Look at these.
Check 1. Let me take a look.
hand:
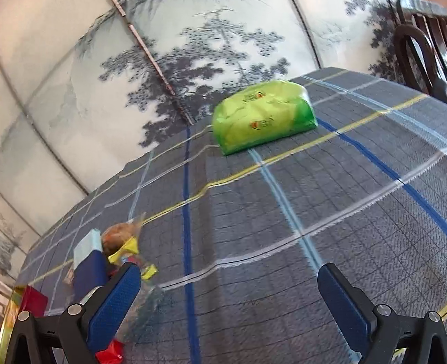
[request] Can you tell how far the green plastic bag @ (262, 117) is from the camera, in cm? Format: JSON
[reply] {"estimate_cm": 25.8}
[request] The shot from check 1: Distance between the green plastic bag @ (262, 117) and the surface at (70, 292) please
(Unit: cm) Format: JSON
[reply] {"estimate_cm": 38.3}
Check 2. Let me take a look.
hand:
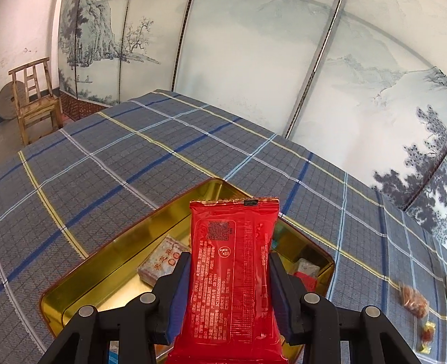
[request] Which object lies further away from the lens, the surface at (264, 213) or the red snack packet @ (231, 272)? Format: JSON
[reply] {"estimate": "surface at (264, 213)"}
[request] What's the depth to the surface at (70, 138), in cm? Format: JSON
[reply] {"estimate_cm": 33.8}
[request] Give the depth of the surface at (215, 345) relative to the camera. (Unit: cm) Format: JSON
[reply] {"estimate_cm": 8.0}
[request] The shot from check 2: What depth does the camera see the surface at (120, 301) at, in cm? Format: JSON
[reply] {"estimate_cm": 16.3}
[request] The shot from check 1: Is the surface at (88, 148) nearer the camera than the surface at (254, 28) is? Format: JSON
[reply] {"estimate": false}
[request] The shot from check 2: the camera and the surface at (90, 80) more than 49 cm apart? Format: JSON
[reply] {"estimate": true}
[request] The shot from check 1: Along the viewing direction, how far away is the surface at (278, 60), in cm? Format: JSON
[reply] {"estimate_cm": 59.2}
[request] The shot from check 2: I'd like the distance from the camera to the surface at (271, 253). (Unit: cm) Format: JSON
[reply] {"estimate_cm": 10.8}
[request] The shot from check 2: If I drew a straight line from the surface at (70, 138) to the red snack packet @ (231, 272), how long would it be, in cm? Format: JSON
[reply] {"estimate_cm": 41.4}
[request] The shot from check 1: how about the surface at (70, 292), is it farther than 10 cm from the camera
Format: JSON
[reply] {"estimate": true}
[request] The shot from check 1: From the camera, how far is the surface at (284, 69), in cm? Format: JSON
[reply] {"estimate_cm": 61.2}
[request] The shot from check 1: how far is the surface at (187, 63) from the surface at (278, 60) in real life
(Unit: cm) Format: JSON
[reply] {"estimate_cm": 28.6}
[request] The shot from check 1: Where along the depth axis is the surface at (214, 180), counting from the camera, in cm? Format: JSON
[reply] {"estimate_cm": 25.7}
